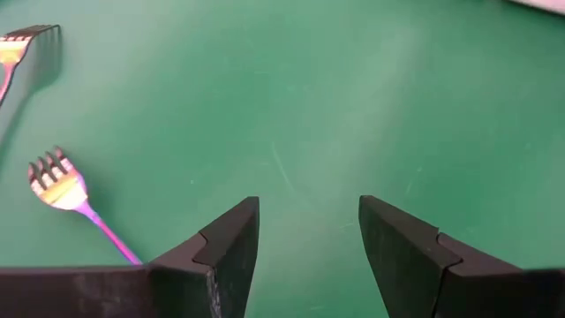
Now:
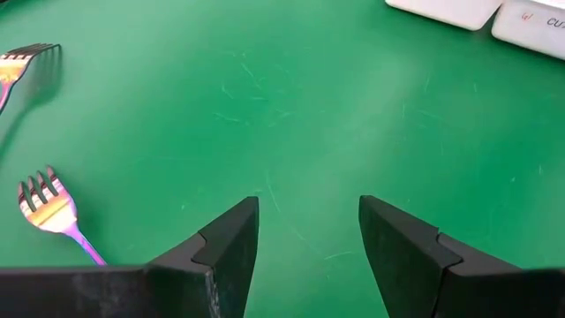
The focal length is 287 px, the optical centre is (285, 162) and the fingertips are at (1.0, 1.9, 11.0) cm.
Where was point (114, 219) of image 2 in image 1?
[124, 195]
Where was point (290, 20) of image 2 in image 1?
out of view
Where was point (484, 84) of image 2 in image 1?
[488, 46]
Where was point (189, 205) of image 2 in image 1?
[198, 181]
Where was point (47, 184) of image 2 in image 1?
[56, 163]
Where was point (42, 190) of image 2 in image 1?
[52, 169]
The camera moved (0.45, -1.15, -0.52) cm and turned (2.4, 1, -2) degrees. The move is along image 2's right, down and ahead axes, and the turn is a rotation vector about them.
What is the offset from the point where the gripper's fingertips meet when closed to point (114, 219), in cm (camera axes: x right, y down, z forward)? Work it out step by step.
Same point in image 1: (124, 195)
Lens distortion: small
Corrected for the turn = (124, 195) rotated by (-2.4, -1, 2) degrees = (115, 202)
Shift in y = 202 - 219 = -17 px
Pixels from centre = 202 - 162 = 40 px
Depth = (focal length * move down - pixels from centre * move ahead) / shift = (287 * (-1.15) - 40 * (-0.52)) / (-17) = (-330.05 - (-20.8)) / (-17) = -309.25 / (-17) = 18.2 cm
Right of the camera: about -11.0 cm
Down from the camera: about 3.6 cm
From the fingertips = (right, down, depth) - fingertips = (-11.0, 3.6, 18.2) - (1.0, 1.9, 11.0) = (-12.0, 1.7, 7.2) cm
Between the fingers? no
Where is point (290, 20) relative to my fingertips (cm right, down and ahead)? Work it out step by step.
Same point in image 1: out of view, so can't triangulate
Estimated depth: about 31.3 cm
Right of the camera = (x - centre x) * depth / focal length = (290 - 285) * 31.3 / 287 = 0.5 cm
Down from the camera = (y - centre y) * depth / focal length = (20 - 162) * 31.3 / 287 = -15.5 cm
From the fingertips = (right, down, depth) - fingertips = (0.5, -15.5, 31.3) - (1.0, 1.9, 11.0) = (-0.5, -17.4, 20.3) cm
Between the fingers? no
